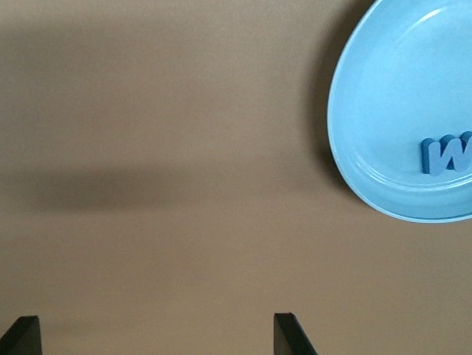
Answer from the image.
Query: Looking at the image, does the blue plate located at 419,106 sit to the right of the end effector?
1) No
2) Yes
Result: 2)
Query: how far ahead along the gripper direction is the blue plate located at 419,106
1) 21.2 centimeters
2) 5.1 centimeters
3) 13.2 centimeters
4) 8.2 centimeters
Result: 3)
